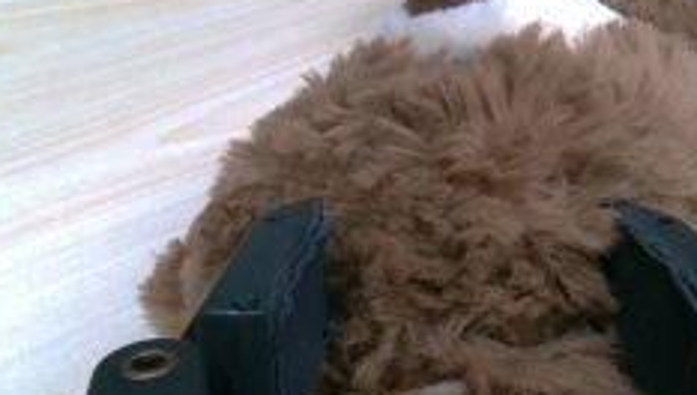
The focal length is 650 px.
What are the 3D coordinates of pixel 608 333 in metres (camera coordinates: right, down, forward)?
(0.038, 0.020, 0.090)

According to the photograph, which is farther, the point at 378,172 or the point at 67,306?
the point at 67,306

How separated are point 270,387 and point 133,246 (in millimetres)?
141

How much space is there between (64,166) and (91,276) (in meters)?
0.040

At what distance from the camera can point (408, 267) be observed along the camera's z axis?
0.095m

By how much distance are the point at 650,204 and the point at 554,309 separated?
2.3cm

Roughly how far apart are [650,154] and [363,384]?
0.184 feet

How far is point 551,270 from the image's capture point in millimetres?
92

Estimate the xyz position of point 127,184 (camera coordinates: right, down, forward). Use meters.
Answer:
(-0.070, -0.004, 0.214)

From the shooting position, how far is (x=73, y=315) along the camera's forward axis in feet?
0.622

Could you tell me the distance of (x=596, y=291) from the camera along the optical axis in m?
0.091

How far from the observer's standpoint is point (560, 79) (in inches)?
4.06

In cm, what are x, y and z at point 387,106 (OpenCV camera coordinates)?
(0.7, -1.5, 10.7)

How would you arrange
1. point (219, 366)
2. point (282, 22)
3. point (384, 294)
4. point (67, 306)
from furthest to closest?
1. point (282, 22)
2. point (67, 306)
3. point (384, 294)
4. point (219, 366)

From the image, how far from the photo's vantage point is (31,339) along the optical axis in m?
0.185

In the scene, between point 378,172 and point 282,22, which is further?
point 282,22

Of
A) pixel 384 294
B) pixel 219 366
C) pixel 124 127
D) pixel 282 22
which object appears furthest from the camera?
pixel 282 22

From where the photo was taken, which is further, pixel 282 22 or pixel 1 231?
pixel 282 22

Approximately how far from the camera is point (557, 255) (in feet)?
0.301

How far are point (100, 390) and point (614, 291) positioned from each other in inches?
2.67

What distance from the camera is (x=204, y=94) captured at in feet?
0.779

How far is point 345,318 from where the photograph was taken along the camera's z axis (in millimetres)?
97

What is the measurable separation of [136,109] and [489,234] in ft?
0.550
